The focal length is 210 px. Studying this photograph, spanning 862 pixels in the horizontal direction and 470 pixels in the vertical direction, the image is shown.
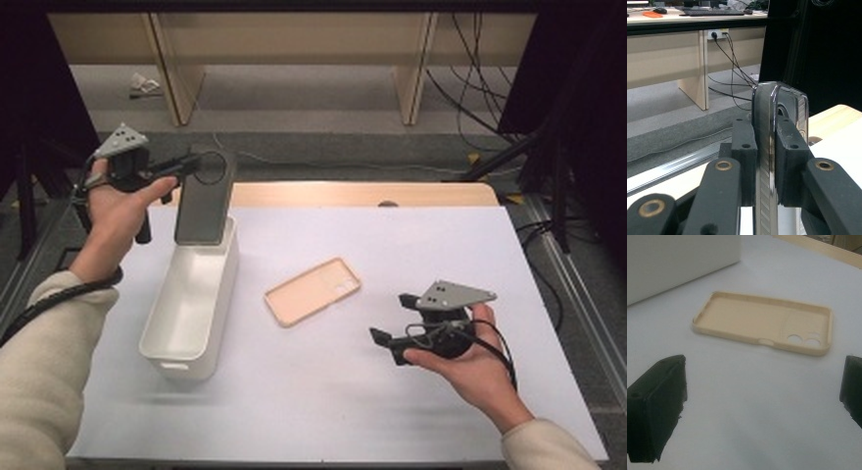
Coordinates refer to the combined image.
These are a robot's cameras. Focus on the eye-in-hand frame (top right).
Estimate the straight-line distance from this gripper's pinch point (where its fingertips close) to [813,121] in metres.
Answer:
0.519

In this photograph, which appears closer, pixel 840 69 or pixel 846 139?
pixel 846 139

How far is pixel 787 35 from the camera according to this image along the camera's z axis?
1.388m

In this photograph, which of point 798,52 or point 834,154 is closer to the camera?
point 834,154

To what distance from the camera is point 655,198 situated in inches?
2.30

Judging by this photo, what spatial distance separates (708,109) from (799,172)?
179.3cm

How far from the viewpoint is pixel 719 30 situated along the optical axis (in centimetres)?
151.1

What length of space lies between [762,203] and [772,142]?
1.02 inches

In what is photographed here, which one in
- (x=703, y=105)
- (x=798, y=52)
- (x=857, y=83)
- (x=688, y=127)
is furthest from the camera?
(x=703, y=105)

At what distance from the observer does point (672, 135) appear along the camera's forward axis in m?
1.512

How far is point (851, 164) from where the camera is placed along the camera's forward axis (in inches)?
17.16

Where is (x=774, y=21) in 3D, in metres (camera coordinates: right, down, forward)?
(0.177, -0.573, 1.258)

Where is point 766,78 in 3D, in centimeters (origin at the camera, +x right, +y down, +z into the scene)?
(16.5, -28.9, 159.0)

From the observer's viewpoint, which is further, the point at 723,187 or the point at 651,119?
the point at 651,119

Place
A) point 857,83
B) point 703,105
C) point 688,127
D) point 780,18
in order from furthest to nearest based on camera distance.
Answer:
point 703,105 > point 688,127 > point 780,18 > point 857,83

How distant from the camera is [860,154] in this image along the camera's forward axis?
46.4 centimetres

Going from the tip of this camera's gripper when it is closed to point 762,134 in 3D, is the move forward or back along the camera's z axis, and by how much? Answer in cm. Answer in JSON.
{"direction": "back", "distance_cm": 1.9}

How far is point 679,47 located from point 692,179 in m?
1.241

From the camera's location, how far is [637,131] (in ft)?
5.013

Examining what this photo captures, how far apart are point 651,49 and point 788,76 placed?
92.8cm

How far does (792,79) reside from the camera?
148.8 centimetres

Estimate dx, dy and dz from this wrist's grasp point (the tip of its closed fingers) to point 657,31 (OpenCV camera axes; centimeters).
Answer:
(-37.9, -37.4, 78.8)

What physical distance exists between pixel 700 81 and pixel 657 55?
0.399 meters

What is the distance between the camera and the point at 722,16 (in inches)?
55.98

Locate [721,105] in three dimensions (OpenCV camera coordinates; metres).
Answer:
(-0.206, -0.109, 1.904)

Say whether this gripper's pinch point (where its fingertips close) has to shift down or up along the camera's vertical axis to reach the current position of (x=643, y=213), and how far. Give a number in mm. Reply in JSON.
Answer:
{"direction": "down", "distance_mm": 17}

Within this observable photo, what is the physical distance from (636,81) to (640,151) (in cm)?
45.5
